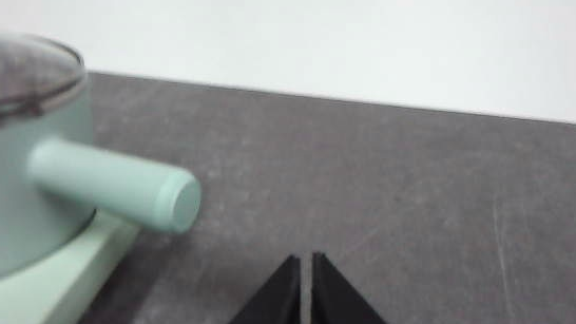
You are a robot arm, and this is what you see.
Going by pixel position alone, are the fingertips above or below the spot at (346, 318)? Above
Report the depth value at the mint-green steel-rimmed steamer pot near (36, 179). About 24.1 cm
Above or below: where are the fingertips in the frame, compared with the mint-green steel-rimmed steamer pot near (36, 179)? Below
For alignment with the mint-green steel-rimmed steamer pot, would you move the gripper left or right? Left
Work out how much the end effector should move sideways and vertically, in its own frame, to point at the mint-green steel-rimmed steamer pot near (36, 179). Left 13.5 cm, down 2.6 cm
